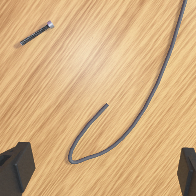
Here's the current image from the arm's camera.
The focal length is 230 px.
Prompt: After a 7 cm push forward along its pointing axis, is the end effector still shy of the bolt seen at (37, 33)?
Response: Yes

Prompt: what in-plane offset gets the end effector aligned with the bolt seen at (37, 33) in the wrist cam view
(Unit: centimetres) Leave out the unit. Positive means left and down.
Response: (7.9, -4.4)

